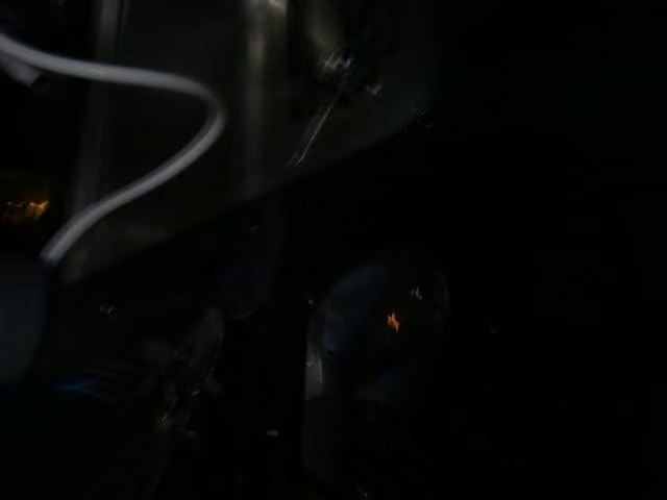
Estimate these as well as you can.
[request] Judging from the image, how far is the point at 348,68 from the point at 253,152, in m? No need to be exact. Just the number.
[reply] 0.16
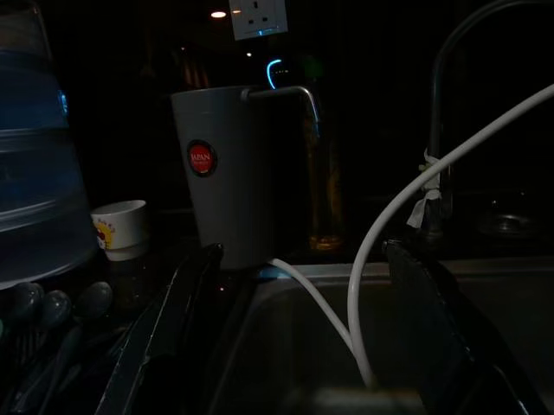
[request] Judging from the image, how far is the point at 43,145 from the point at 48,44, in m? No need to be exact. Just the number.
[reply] 0.17
